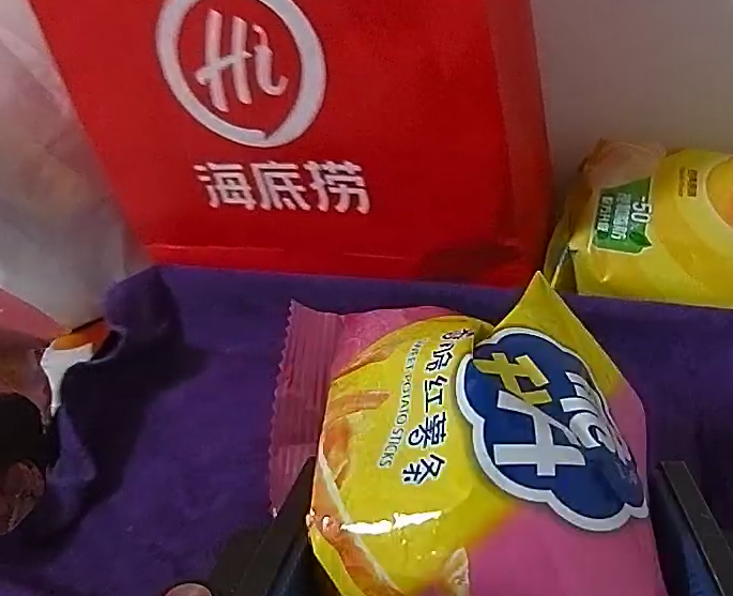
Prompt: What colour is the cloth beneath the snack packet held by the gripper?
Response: Purple

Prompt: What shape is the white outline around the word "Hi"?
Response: The white outline is a round ring.

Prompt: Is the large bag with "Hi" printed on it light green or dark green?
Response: Red

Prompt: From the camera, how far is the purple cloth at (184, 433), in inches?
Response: 12.8

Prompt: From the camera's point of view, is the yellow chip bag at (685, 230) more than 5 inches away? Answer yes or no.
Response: Yes

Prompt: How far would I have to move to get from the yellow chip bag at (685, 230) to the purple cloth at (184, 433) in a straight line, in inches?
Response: 10.5

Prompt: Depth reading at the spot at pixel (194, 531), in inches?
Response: 11.0

